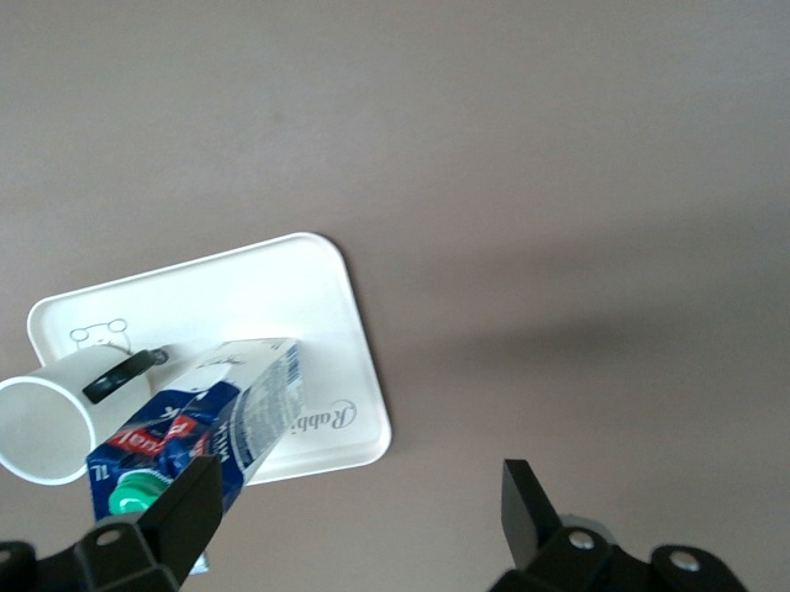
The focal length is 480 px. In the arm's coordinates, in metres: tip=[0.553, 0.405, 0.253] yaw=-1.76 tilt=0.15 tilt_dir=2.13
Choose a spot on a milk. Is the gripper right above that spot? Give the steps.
Milk: at (204, 419)
Going straight down, the gripper lands at: (414, 303)
Gap right in the image: about -0.117 m
Gap up in the image: about -0.038 m
Image right, in the arm's axes = (cos(yaw), sin(yaw)) = (cos(-1.76), sin(-1.76)) = (-0.188, -0.982)
Image up, in the arm's axes = (-sin(yaw), cos(yaw)) = (0.982, -0.188)
Move = gap right * image right + gap up * image up = -0.117 * (-0.188, -0.982) + (-0.038) * (0.982, -0.188) = (-0.015, 0.122) m
Goal = tip + move = (0.553, 0.405) + (-0.015, 0.122) = (0.538, 0.527) m
Length of the move = sqrt((-0.015)^2 + 0.122^2) = 0.123 m
Lined up (within 0.02 m)? 0.123 >= 0.02, so no
